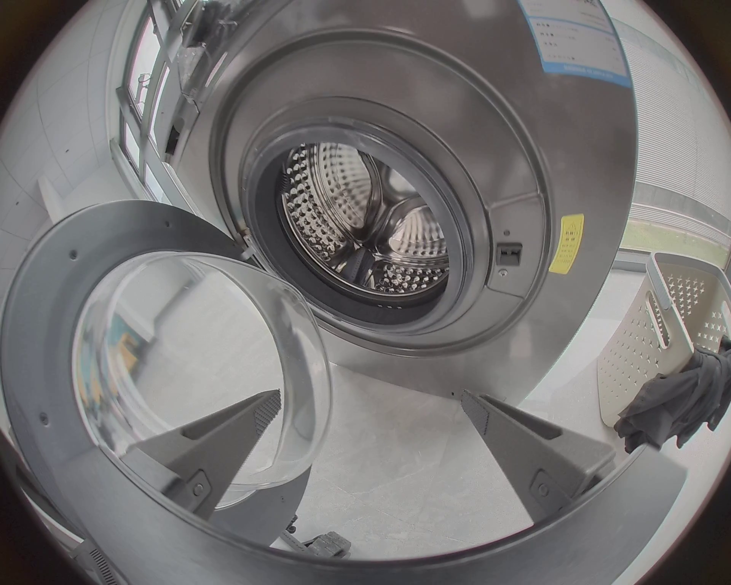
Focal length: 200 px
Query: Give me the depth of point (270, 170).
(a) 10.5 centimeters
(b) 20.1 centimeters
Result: (b)
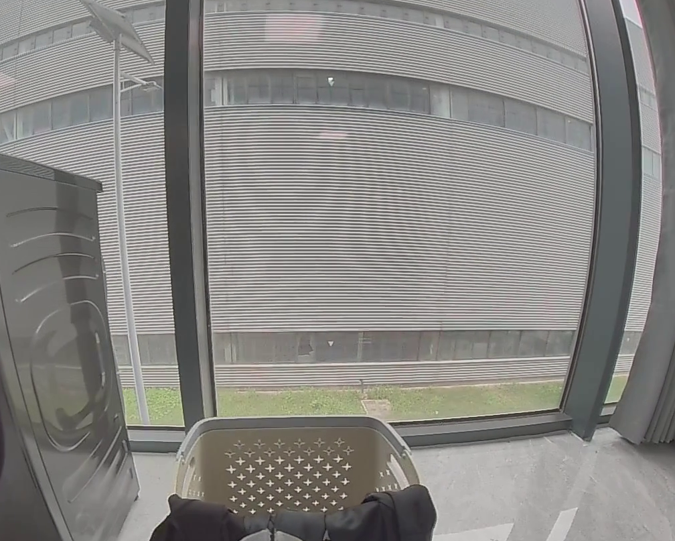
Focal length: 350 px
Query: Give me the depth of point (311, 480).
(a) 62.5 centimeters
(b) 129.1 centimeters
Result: (a)
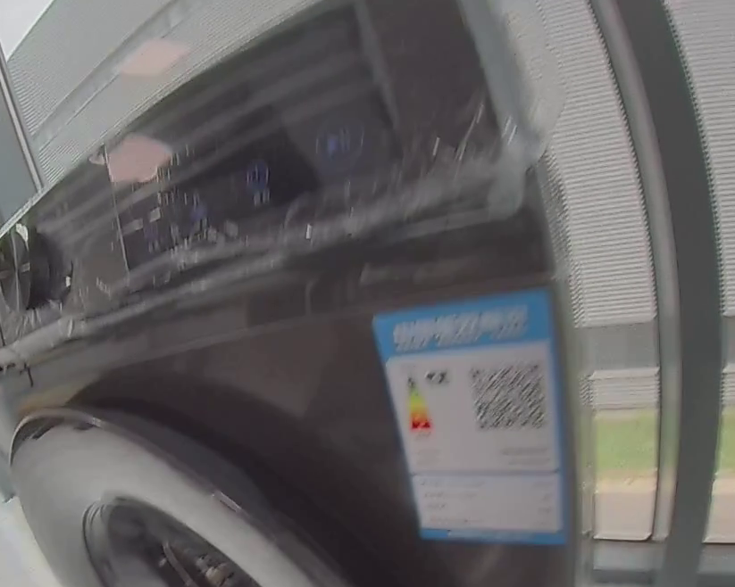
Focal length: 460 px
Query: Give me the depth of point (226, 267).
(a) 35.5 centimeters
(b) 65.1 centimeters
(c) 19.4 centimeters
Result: (c)
